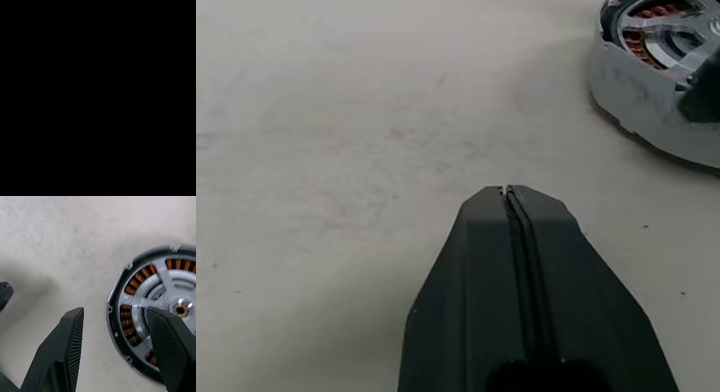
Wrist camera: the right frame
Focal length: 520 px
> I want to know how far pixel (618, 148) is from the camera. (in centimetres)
16.1 cm
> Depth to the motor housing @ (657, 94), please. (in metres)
0.147 m
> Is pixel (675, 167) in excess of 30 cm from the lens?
no
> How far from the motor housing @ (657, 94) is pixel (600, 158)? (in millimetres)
25 mm
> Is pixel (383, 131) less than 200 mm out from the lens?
yes
